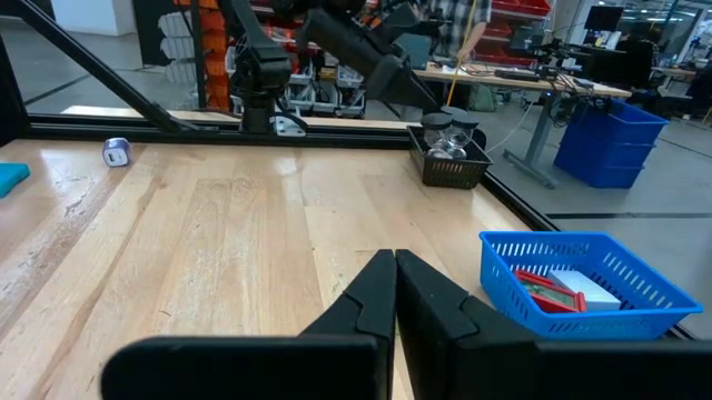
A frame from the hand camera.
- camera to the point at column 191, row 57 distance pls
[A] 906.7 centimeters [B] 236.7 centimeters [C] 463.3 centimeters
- [B]
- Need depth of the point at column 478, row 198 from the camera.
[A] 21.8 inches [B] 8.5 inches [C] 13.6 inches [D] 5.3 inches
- [A]
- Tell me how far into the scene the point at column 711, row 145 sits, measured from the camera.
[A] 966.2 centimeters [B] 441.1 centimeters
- [B]
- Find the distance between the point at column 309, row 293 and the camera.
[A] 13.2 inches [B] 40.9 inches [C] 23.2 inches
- [A]
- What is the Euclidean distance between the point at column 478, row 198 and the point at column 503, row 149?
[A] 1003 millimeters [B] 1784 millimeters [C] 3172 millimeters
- [C]
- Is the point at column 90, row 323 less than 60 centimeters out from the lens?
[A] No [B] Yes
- [B]
